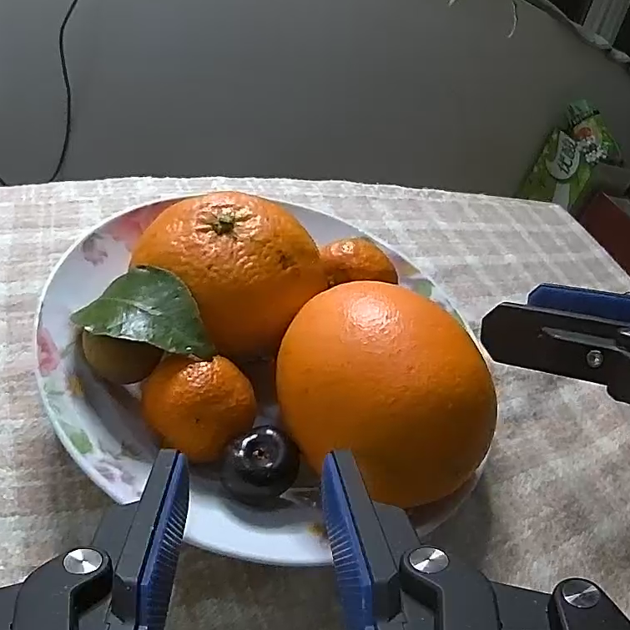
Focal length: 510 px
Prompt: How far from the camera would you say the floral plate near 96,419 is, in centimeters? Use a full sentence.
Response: From the lens, the floral plate near 96,419 is about 15.4 centimeters away.

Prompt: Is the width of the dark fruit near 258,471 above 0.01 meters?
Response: yes

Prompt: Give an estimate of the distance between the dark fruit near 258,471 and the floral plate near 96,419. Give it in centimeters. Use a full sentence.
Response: The vector from the dark fruit near 258,471 to the floral plate near 96,419 has a length of 5.3 centimeters.

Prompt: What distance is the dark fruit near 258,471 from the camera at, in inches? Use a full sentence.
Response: Seen from the camera, the dark fruit near 258,471 lies at a depth of 5.7 inches.

